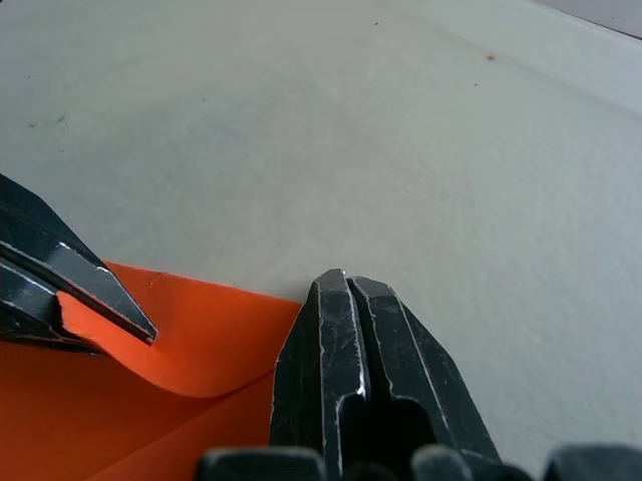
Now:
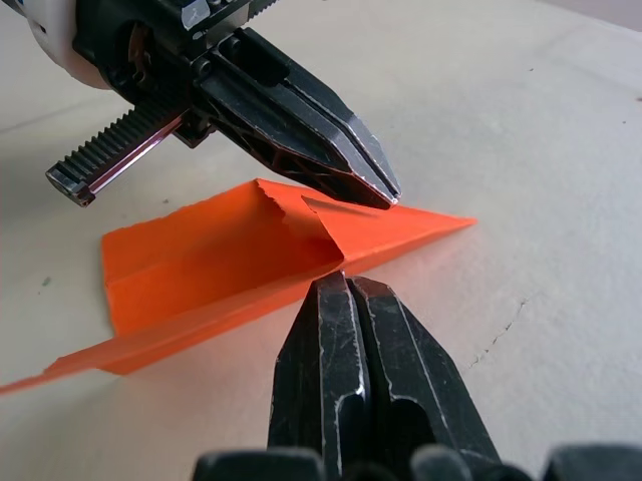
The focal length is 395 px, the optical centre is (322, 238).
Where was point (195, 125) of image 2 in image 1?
out of view
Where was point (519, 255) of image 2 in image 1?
[362, 249]
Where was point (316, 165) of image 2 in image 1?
out of view
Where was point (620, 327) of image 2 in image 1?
[487, 339]
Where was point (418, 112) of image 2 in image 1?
[241, 63]
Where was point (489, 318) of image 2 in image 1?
hidden
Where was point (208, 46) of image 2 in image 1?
out of view
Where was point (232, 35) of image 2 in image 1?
out of view
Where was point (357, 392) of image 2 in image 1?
on the gripper
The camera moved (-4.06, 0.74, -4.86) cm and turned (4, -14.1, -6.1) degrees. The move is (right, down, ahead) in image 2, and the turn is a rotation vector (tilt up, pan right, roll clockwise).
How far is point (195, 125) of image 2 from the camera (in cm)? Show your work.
Same point in image 1: out of view, so can't triangulate
Estimated depth ≈ 13.9 cm
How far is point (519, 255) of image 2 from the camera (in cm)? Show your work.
Same point in image 1: (362, 249)
Lens distortion: small
Without the rotation = (362, 249) rotated by (-4, 14.1, 6.1) degrees = (462, 288)
Parallax in x = 462 − 519 = -57 px
Pixels from centre = 462 − 322 = 140 px
Depth = (focal length × move right − pixels from centre × move ahead) ÷ parallax = (395 × (-4.06) − 140 × (-4.86)) ÷ (-57) = (-1603.7 − (-680.4)) ÷ (-57) = -923.3 ÷ (-57) = 16.2 cm
